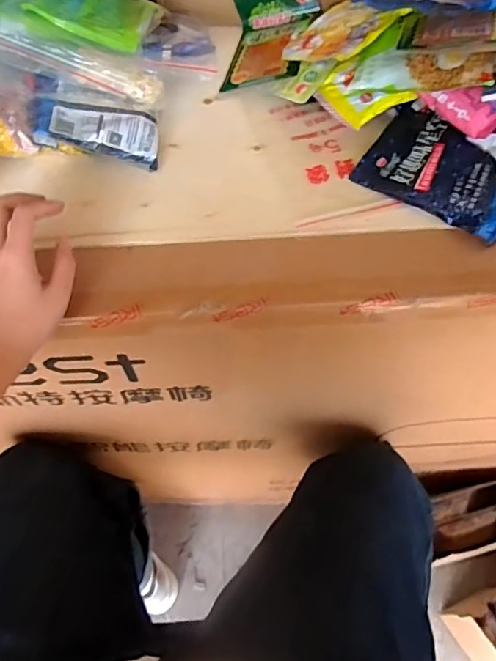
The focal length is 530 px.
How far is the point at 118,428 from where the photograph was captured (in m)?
0.772

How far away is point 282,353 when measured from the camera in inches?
23.86

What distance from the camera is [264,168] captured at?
541 mm

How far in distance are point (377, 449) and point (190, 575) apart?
59.7cm

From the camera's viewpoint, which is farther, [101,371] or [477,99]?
[101,371]

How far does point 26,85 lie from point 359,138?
1.138ft

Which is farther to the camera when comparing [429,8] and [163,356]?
[163,356]

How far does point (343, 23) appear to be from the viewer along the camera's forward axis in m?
0.536

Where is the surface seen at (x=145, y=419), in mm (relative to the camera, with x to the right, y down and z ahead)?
(-148, 127, 776)

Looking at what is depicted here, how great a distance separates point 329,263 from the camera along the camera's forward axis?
0.469 meters

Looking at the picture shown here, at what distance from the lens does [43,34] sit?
50.5 centimetres

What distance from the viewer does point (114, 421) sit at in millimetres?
765

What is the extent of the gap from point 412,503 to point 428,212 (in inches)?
14.05

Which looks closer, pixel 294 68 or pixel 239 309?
pixel 239 309

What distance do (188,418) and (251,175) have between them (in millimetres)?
380

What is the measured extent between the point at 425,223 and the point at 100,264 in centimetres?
30.1

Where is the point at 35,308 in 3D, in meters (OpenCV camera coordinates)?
(-0.168, -0.018, 0.414)

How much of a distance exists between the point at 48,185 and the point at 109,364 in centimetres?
19.5

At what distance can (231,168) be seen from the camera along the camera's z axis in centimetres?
54.3

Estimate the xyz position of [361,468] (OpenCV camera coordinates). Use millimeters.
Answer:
(139, 169, 683)

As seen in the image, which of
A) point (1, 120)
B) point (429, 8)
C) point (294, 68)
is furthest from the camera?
point (294, 68)

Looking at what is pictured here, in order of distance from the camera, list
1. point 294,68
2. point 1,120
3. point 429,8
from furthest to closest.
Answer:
point 294,68, point 1,120, point 429,8

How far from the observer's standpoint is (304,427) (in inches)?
30.56
